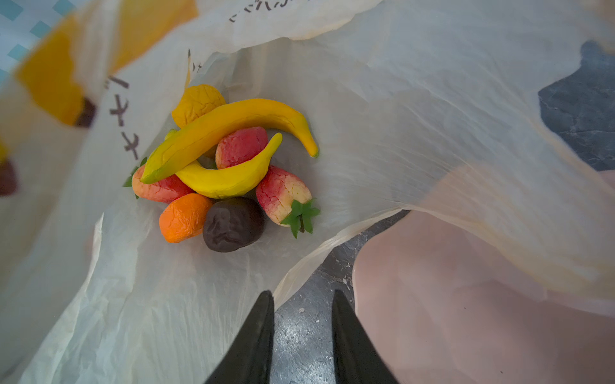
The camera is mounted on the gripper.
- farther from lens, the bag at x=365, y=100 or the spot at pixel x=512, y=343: bag at x=365, y=100
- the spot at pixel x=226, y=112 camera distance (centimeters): 24.6
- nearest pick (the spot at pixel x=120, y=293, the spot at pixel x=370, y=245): spot at pixel x=370, y=245
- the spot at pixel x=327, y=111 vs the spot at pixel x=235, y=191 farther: spot at pixel x=327, y=111
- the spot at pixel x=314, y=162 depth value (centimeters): 25.7
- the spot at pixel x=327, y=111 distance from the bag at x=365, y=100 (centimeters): 4.6
